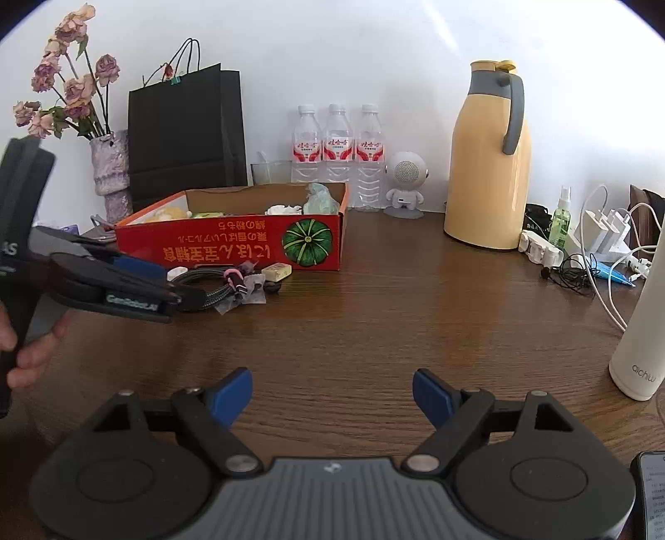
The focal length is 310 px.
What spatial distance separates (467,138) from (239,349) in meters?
0.44

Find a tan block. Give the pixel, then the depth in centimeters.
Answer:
(279,271), 34.6 centimeters

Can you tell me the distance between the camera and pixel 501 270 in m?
0.38

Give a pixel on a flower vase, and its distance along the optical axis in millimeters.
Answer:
(110, 175), 541 millimeters

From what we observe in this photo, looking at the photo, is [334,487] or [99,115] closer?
[334,487]

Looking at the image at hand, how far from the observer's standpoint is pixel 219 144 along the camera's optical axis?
0.51 metres

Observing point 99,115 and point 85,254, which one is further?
point 99,115

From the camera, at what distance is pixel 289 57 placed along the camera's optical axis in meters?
0.50

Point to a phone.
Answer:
(650, 495)

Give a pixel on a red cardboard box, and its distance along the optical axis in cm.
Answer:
(233,245), 36.2 cm

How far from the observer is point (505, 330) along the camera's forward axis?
26.5 cm

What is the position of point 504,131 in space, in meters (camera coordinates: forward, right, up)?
(0.355, 0.251, 0.247)

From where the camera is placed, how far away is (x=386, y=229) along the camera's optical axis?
522 millimetres

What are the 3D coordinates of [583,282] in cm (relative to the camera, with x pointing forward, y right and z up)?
(34.6, 36.9, 2.5)

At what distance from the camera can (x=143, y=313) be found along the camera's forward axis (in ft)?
0.52

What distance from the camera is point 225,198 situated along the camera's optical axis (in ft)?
1.81

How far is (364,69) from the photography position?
510mm

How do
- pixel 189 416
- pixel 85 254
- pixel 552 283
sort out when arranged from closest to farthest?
1. pixel 189 416
2. pixel 85 254
3. pixel 552 283

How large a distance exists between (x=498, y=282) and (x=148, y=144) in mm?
699

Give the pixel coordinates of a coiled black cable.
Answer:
[211,282]

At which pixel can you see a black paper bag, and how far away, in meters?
[187, 133], 0.501 meters

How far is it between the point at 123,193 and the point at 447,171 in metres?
0.76

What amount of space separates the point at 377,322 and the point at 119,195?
2.256 ft
